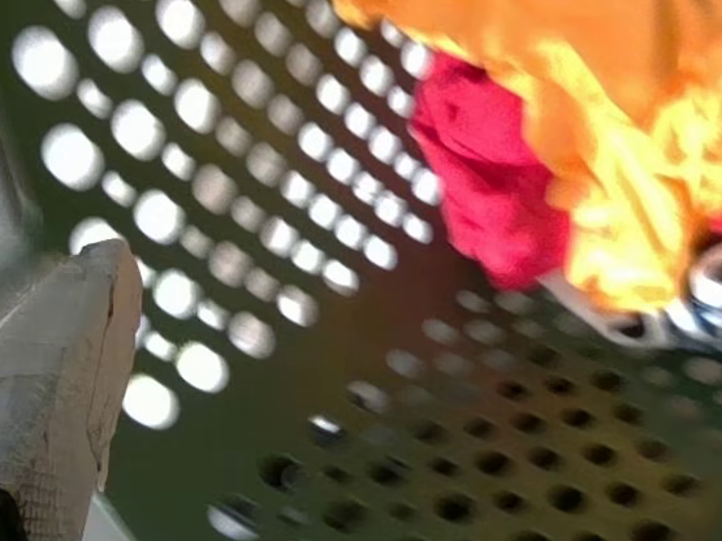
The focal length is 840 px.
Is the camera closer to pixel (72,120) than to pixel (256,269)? yes
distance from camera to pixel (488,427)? 412mm
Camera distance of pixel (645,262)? 380mm
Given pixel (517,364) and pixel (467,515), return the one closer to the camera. pixel (467,515)
